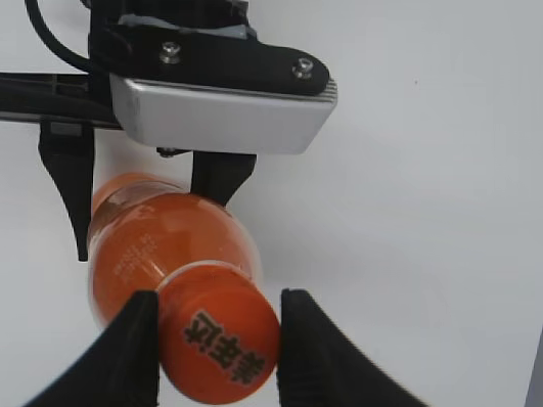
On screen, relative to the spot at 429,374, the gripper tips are higher.
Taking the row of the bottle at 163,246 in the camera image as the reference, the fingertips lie below it.
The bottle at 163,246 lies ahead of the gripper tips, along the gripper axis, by 1.1 in.
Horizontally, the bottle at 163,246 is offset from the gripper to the left.
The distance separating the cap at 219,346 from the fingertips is 0.4 in.
